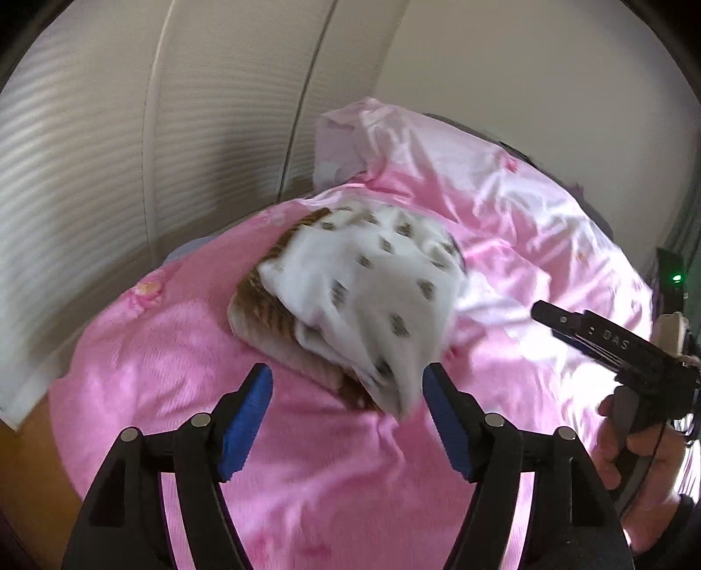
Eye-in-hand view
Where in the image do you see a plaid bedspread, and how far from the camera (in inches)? I can't tell, because I don't see any plaid bedspread.
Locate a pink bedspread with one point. (175,351)
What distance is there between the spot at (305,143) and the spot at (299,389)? Around 63.5in.
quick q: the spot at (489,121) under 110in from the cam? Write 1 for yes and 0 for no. 1
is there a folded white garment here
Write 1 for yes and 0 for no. 1
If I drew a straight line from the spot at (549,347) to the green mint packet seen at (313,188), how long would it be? I can't tell, because I don't see any green mint packet.
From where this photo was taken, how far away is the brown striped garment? 7.6in, roughly.
